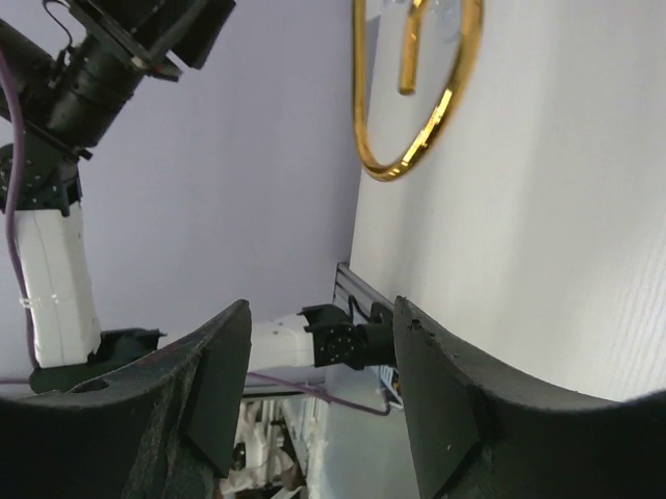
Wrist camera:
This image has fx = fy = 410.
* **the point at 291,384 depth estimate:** 0.855 metres
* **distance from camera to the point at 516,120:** 0.412 metres
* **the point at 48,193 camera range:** 0.396 metres
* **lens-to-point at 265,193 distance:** 0.809 metres
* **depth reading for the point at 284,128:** 0.790 metres
